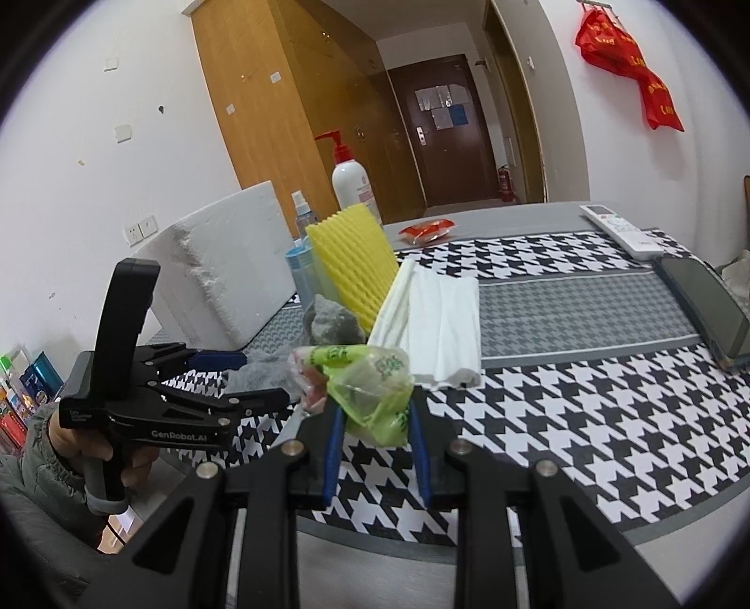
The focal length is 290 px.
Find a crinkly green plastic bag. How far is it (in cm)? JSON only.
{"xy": [371, 383], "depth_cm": 10.5}
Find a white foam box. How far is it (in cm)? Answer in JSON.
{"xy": [225, 278], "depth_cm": 28.1}
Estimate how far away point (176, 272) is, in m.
0.255
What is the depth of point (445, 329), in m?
0.208
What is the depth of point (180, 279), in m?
0.260
